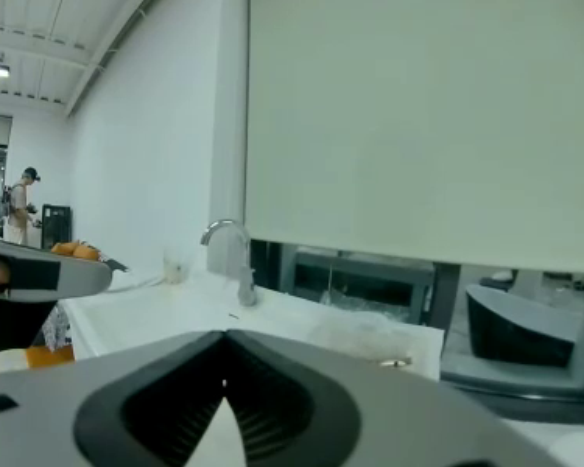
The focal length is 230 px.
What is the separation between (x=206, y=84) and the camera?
821mm

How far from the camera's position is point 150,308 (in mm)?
610

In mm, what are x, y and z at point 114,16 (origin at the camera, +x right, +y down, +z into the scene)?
(-1453, -1952, 1168)

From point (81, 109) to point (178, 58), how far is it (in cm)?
271.8

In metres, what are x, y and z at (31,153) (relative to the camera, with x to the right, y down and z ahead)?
(-3.918, -1.186, 2.065)

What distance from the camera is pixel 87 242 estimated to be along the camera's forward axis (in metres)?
1.798

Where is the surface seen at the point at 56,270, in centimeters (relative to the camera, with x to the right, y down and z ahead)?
(-14.0, 2.7, 9.8)

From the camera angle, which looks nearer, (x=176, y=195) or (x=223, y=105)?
(x=223, y=105)

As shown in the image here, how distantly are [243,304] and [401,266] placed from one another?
2.942ft

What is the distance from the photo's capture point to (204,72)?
822mm

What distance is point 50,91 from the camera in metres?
1.918

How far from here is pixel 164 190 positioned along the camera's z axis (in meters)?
0.996

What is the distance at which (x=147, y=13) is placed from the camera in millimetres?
1125

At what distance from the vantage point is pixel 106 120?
1.488 metres

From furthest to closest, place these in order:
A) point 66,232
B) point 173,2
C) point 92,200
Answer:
point 66,232, point 92,200, point 173,2

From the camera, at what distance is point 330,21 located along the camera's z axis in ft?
2.346

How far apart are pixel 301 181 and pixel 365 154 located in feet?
0.778

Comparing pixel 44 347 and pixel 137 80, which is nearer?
pixel 44 347

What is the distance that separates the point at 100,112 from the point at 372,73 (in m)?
2.401

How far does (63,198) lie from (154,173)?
10.745 feet

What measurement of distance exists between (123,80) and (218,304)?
189.8 cm

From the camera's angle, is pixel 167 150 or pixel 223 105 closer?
pixel 223 105

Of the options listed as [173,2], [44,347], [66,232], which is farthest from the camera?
[66,232]
